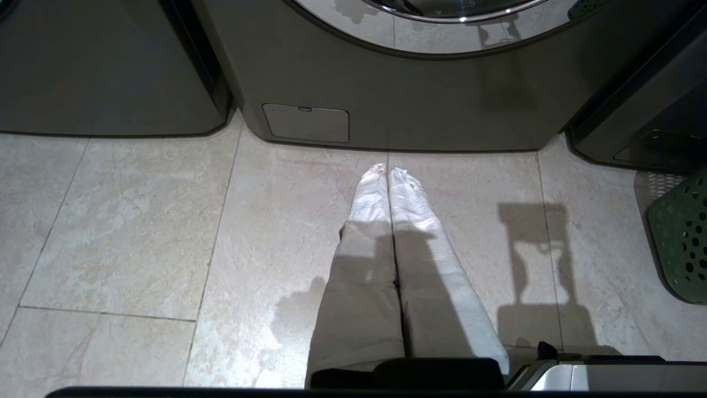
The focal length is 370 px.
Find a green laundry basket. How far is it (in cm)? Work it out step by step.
Position in the image: (678, 209)
Opposite edges: (677, 186), (677, 294)
Apparent span = 294 - 186 = 108 px
Physical span ≈ 19.5 cm
Depth = focal length · physical span / apparent span = 370 · 19.5 / 108 = 66.8 cm
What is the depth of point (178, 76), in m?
0.629
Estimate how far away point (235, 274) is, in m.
0.692
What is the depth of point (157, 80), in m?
0.624
